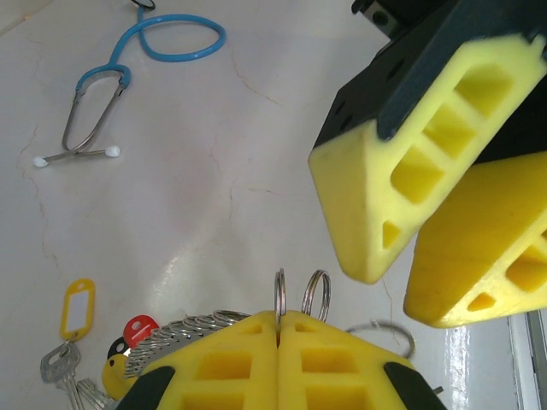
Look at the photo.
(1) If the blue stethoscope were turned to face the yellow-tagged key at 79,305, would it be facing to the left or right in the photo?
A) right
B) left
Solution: B
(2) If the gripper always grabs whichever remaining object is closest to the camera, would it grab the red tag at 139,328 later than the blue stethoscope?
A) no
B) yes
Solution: A
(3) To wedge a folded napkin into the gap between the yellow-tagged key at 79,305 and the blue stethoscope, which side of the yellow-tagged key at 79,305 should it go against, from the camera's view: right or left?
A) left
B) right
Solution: B
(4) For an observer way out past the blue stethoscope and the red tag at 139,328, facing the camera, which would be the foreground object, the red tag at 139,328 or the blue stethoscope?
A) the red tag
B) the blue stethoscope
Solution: B
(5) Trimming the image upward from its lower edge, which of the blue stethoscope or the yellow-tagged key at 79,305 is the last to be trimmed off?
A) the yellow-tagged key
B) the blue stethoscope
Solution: B
